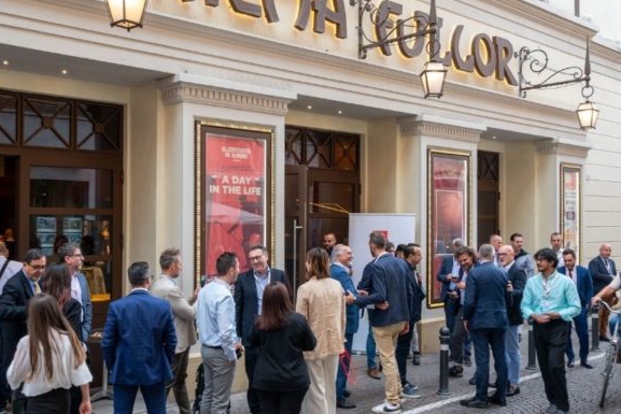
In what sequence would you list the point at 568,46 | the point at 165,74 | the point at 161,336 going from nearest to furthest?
the point at 161,336 < the point at 165,74 < the point at 568,46

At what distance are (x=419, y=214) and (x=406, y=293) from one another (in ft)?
12.1

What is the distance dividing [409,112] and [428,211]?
67.4 inches

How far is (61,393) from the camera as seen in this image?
498 cm

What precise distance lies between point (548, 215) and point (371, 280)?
316 inches

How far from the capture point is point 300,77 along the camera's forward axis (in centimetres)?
965

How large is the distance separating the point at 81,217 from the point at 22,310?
103 inches

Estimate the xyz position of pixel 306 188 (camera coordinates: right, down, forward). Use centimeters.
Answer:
(-7, -27, 1034)

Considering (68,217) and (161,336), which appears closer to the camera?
(161,336)

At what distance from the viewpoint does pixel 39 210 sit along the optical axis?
27.2ft

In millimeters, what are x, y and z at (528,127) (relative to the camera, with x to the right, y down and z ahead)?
(4262, -1562, 14107)

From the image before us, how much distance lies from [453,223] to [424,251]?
0.98 meters

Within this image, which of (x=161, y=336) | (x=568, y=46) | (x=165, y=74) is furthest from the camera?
(x=568, y=46)

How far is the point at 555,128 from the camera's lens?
48.9 ft

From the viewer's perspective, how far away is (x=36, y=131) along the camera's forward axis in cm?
822

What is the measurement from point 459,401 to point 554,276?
6.21 feet

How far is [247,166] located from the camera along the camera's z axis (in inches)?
358

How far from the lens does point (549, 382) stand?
26.2 feet

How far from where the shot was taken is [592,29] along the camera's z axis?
15.5 meters

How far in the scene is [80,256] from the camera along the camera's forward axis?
23.0 feet

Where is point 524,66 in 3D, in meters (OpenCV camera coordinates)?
(4.16, -2.75, 13.97)

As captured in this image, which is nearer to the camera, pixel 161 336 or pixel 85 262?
pixel 161 336

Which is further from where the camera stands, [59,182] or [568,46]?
[568,46]
